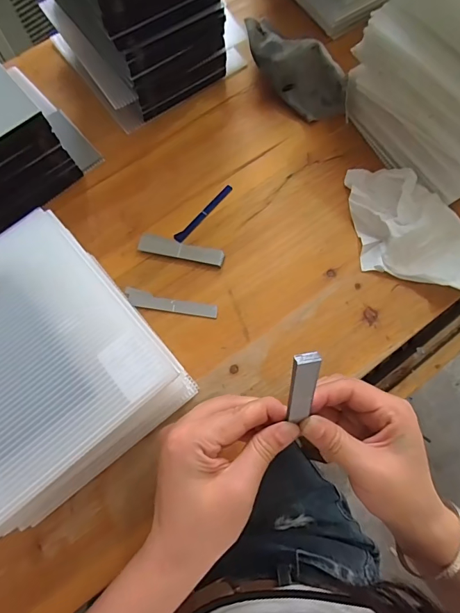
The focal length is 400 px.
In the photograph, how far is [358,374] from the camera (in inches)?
13.93

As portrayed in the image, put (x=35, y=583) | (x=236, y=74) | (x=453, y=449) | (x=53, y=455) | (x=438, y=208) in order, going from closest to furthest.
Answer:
(x=53, y=455) → (x=35, y=583) → (x=438, y=208) → (x=236, y=74) → (x=453, y=449)

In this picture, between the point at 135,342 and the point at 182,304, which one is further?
the point at 182,304

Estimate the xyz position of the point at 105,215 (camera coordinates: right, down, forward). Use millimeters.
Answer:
(-122, -90, 398)

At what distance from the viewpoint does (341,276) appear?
377 millimetres

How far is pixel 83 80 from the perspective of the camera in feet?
1.435

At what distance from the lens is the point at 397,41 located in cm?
33.5

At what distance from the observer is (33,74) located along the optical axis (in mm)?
435

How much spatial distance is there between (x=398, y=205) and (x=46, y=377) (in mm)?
332

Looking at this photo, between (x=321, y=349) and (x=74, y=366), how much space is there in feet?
0.674

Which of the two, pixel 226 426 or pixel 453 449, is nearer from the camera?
pixel 226 426

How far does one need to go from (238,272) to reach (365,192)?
5.90 inches

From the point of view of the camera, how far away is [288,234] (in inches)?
15.33

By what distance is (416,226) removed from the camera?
37.0 cm

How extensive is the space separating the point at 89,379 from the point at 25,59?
391mm

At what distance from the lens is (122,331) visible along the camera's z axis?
0.861 ft

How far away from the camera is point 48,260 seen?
279 millimetres

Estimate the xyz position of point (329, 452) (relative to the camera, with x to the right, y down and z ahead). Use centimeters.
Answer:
(6.7, 9.8, 27.1)

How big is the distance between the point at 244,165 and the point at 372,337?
212 millimetres

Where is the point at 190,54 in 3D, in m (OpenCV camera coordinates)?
(-0.037, -0.238, 0.383)

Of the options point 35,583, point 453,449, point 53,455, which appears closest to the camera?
point 53,455

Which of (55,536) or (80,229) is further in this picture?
(80,229)

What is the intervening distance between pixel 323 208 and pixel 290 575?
36.6 centimetres
